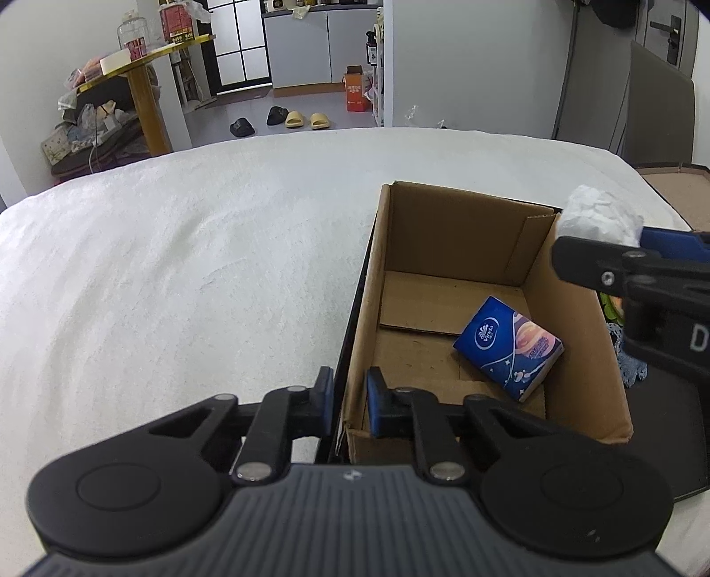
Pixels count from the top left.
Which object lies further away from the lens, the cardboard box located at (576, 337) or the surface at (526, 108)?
the surface at (526, 108)
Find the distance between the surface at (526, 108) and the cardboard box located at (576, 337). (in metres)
1.559 m
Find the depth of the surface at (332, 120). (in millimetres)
1706 mm
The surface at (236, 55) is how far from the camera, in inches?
86.0 in
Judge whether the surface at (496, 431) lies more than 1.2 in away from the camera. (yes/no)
yes
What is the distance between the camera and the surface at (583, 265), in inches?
3.6 in
